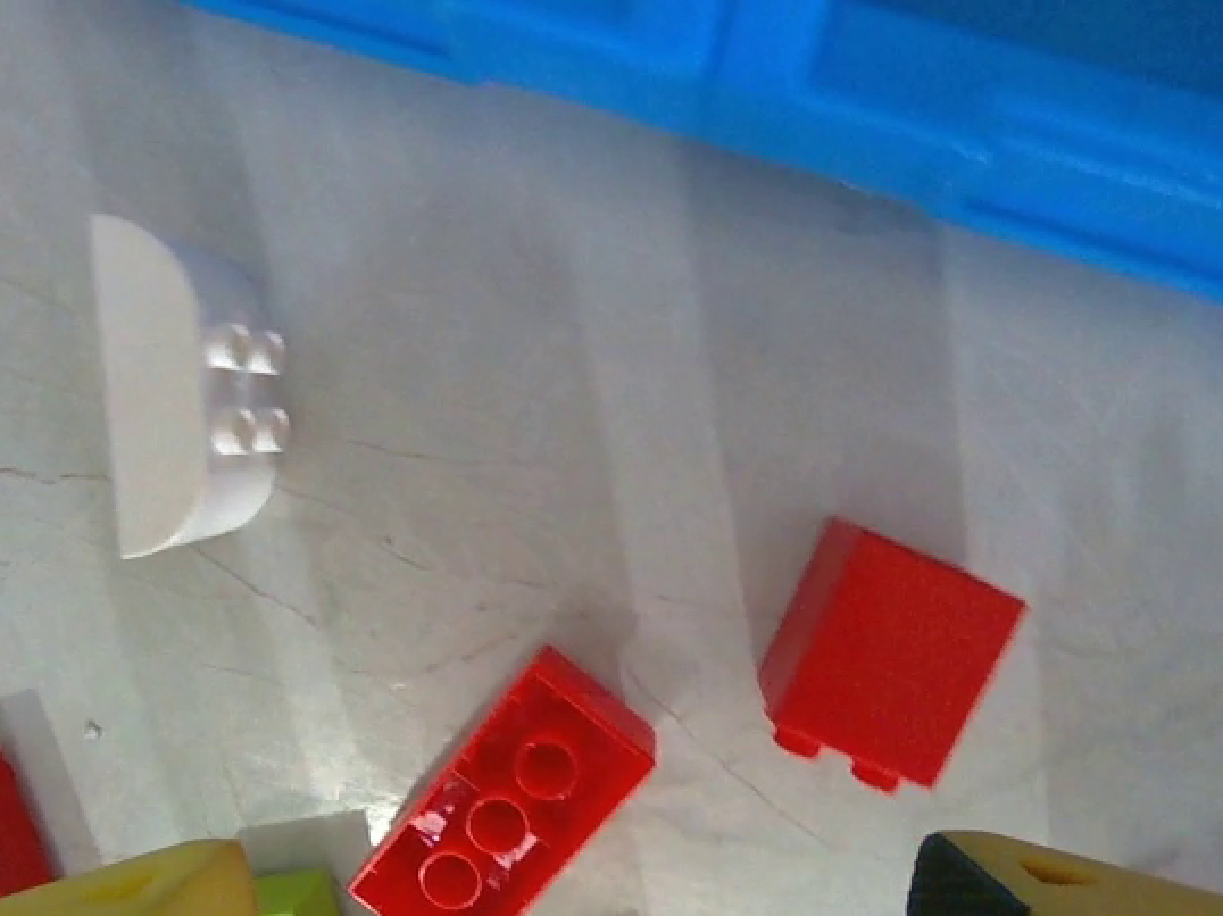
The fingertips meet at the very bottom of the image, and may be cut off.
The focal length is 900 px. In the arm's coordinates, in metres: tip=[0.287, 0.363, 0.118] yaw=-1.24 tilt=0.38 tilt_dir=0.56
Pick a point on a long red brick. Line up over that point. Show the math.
Long red brick: pixel (505, 805)
Where the gripper would land: (622, 666)
Error right in the image: about -0.022 m
Error up in the image: about -0.025 m
Image right, in the arm's axes = (cos(yaw), sin(yaw)) = (cos(-1.24), sin(-1.24)) = (0.325, -0.946)
Image up, in the arm's axes = (-sin(yaw), cos(yaw)) = (0.946, 0.325)
Move = error right * image right + error up * image up = -0.022 * (0.325, -0.946) + (-0.025) * (0.946, 0.325) = (-0.031, 0.013) m
Goal = tip + move = (0.287, 0.363) + (-0.031, 0.013) = (0.256, 0.376) m
Length of the move = sqrt((-0.031)^2 + 0.013^2) = 0.034 m
Lined up before moving (within 0.02 m)? 0.034 >= 0.02, so no
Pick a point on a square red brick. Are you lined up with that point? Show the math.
Square red brick: pixel (889, 651)
Where the gripper would land: (622, 666)
Error right in the image: about 0.049 m
Error up in the image: about 0.011 m
Image right, in the arm's axes = (cos(yaw), sin(yaw)) = (cos(-1.24), sin(-1.24)) = (0.325, -0.946)
Image up, in the arm's axes = (-sin(yaw), cos(yaw)) = (0.946, 0.325)
Move = error right * image right + error up * image up = 0.049 * (0.325, -0.946) + 0.011 * (0.946, 0.325) = (0.026, -0.043) m
Goal = tip + move = (0.287, 0.363) + (0.026, -0.043) = (0.313, 0.320) m
Length of the move = sqrt(0.026^2 + (-0.043)^2) = 0.050 m
Lined up (within 0.02 m)? 0.050 >= 0.02, so no
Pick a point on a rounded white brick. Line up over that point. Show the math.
Rounded white brick: pixel (180, 387)
Where the gripper would land: (622, 666)
Error right in the image: about -0.079 m
Error up in the image: about 0.059 m
Image right, in the arm's axes = (cos(yaw), sin(yaw)) = (cos(-1.24), sin(-1.24)) = (0.325, -0.946)
Image up, in the arm's axes = (-sin(yaw), cos(yaw)) = (0.946, 0.325)
Move = error right * image right + error up * image up = -0.079 * (0.325, -0.946) + 0.059 * (0.946, 0.325) = (0.030, 0.094) m
Goal = tip + move = (0.287, 0.363) + (0.030, 0.094) = (0.317, 0.457) m
Length of the move = sqrt(0.030^2 + 0.094^2) = 0.099 m
Lined up before moving (within 0.02 m)? 0.099 >= 0.02, so no
